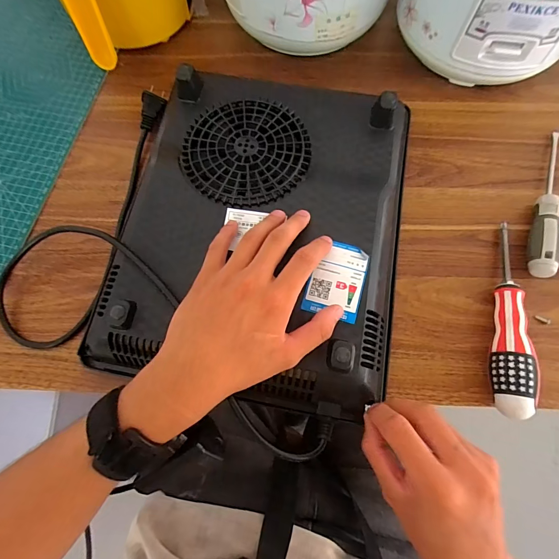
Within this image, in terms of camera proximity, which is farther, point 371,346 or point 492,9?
point 492,9

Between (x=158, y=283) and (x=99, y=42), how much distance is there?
0.955 feet

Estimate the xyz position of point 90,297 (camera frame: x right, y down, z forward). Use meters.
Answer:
(-0.186, 0.018, 0.330)

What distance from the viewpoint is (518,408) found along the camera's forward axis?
266 mm

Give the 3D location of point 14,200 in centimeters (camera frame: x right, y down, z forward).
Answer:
(-28.9, -8.6, 36.6)

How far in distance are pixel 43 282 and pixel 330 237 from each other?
291 mm

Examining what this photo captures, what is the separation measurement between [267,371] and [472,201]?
288 mm

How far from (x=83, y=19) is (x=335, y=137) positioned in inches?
11.33

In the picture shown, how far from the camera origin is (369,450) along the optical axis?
0.254 meters

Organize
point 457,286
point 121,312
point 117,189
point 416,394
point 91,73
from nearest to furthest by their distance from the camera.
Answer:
point 121,312 → point 416,394 → point 457,286 → point 117,189 → point 91,73

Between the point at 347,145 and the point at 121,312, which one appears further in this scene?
the point at 347,145

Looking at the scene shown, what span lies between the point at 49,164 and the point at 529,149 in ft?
1.790

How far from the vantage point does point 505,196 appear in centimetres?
36.4

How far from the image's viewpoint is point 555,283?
0.335m

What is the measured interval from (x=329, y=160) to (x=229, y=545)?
40.0cm

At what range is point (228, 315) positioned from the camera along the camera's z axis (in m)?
0.232

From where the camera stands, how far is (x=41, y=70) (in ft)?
1.389

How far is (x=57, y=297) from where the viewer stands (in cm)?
33.7

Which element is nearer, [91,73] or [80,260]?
[80,260]

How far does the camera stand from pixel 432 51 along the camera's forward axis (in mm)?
379

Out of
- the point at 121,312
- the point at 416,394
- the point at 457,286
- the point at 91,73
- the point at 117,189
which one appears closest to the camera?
the point at 121,312

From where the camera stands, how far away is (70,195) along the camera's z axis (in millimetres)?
368

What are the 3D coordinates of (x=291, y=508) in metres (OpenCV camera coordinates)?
(0.013, 0.250, 0.367)
